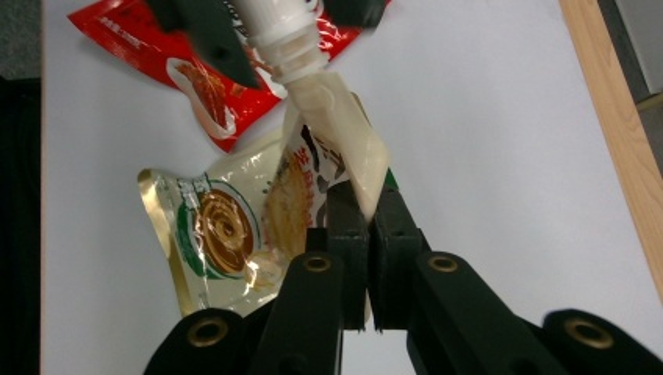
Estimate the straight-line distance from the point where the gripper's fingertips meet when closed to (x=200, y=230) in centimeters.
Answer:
15.5

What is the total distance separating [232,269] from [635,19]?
1594mm

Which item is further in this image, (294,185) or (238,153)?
(238,153)

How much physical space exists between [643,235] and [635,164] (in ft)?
0.257

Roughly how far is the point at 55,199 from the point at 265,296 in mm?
159

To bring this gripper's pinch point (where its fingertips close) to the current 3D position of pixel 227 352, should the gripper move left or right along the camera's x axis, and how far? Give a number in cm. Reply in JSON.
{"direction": "left", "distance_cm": 2.5}

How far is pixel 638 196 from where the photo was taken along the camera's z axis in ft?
1.195

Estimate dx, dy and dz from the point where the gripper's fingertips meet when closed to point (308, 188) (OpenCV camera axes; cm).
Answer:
(-1.7, -0.6, 1.5)

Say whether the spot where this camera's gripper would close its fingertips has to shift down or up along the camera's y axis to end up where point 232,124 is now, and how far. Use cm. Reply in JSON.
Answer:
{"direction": "up", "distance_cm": 5.3}

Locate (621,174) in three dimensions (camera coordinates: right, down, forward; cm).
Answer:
(31.6, -1.4, 36.6)

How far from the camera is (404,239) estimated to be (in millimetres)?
76

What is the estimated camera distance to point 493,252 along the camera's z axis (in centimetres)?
29.2

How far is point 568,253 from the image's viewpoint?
30.7cm

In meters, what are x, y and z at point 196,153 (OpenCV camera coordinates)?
(-0.103, -0.025, 0.260)

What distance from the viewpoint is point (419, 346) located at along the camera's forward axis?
7.2 cm

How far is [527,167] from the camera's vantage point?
0.320m

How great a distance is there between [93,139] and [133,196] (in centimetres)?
5.2

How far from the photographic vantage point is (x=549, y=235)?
1.009ft

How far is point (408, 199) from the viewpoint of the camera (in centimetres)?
28.7

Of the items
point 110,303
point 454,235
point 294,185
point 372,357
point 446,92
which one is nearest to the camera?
point 294,185

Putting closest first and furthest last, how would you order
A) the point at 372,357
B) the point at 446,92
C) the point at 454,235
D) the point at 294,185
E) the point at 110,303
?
the point at 294,185, the point at 110,303, the point at 372,357, the point at 454,235, the point at 446,92

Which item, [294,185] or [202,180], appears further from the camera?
[202,180]

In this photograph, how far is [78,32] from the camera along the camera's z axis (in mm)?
263

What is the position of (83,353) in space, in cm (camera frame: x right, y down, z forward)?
(-15.8, 10.7, 21.6)

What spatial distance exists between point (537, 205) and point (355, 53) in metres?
0.218

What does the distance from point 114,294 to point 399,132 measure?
0.821ft

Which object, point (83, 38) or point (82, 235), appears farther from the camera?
point (83, 38)
